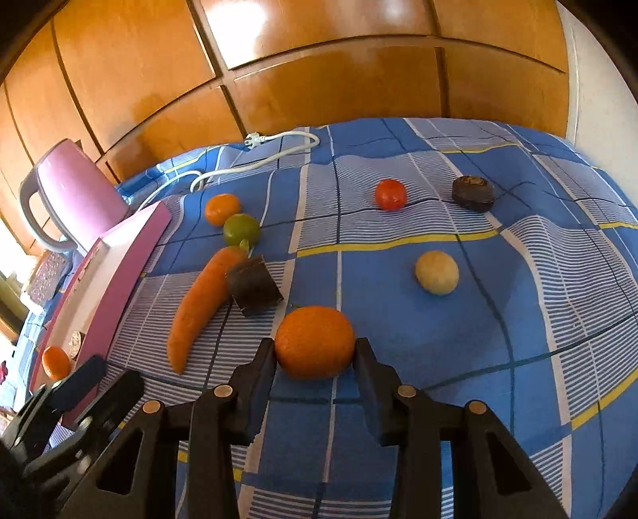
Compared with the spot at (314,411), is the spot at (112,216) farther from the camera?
yep
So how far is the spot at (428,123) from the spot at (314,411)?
42.4 centimeters
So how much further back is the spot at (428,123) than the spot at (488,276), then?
18.2 centimeters
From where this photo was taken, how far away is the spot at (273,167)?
30.2 centimeters
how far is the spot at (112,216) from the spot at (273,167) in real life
32.6 centimeters
